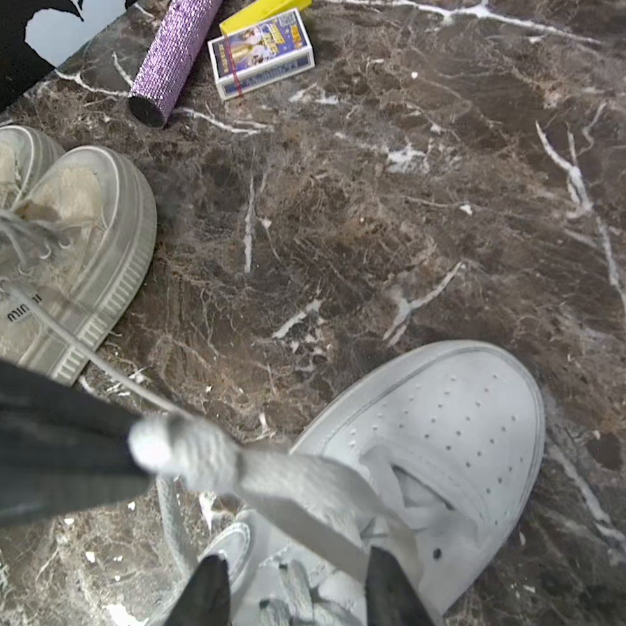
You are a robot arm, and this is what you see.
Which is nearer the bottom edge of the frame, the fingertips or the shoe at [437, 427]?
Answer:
The fingertips.
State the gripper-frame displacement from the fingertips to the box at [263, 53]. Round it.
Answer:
3 centimeters left, 12 centimeters up, 38 centimeters forward.
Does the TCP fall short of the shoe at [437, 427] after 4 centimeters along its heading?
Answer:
Yes.
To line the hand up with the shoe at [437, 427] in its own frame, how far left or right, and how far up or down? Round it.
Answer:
6 centimeters right, 3 centimeters down.
